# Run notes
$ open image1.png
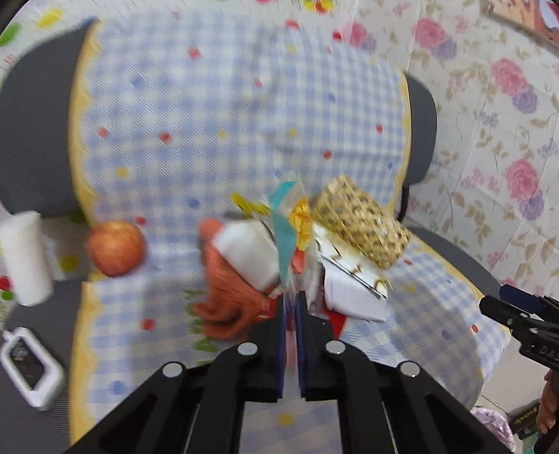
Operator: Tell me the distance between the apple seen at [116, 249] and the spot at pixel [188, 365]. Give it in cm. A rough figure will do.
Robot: The distance is about 16 centimetres.
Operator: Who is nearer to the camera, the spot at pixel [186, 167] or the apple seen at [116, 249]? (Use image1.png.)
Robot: The apple seen at [116, 249], by the look of it.
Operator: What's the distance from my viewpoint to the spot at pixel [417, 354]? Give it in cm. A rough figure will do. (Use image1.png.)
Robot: The spot at pixel [417, 354] sits about 20 centimetres away.
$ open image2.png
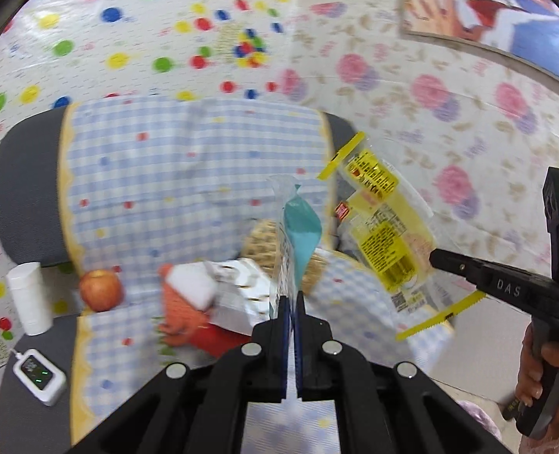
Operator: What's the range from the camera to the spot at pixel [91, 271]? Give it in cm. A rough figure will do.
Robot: It's 32 centimetres away.
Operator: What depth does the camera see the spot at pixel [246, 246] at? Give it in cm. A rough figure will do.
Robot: It's about 41 centimetres away.
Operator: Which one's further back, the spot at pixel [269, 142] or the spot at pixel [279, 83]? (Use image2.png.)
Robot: The spot at pixel [279, 83], I'd say.
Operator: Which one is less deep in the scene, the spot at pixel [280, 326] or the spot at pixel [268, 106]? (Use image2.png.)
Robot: The spot at pixel [280, 326].
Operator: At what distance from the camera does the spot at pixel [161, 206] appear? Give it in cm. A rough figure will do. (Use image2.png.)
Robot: The camera is 37 centimetres from the spot at pixel [161, 206].
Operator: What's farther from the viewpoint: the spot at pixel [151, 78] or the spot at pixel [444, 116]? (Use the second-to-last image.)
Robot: the spot at pixel [444, 116]
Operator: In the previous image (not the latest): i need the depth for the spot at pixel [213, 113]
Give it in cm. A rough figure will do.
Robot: About 27 centimetres.
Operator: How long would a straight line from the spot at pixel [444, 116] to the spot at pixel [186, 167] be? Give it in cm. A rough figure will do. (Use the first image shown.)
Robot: The distance is about 63 centimetres.
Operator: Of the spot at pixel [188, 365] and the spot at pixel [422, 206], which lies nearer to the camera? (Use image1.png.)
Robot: The spot at pixel [188, 365] is closer.
